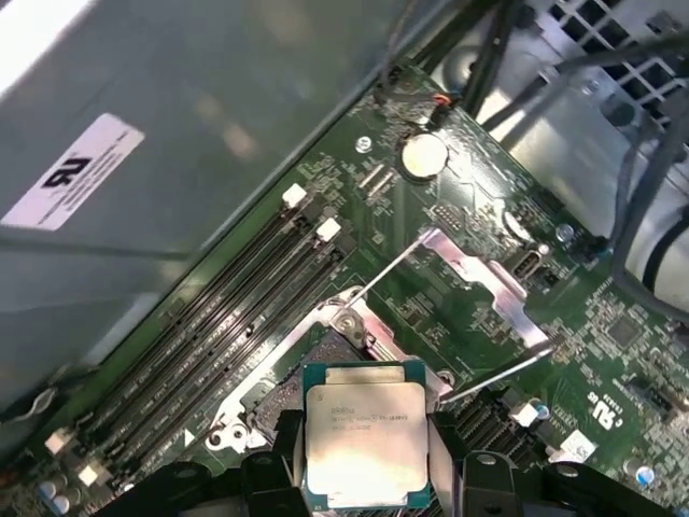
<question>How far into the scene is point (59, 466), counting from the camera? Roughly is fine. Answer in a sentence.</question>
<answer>The camera sees point (59, 466) at a depth of 20 cm.</answer>
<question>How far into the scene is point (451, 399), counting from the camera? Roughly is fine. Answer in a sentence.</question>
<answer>The camera sees point (451, 399) at a depth of 19 cm.</answer>
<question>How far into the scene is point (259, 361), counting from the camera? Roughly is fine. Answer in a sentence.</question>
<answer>The camera sees point (259, 361) at a depth of 20 cm.</answer>
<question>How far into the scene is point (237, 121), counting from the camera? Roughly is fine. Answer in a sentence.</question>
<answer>The camera sees point (237, 121) at a depth of 13 cm.</answer>
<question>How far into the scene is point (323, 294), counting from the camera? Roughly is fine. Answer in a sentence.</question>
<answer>The camera sees point (323, 294) at a depth of 20 cm.</answer>
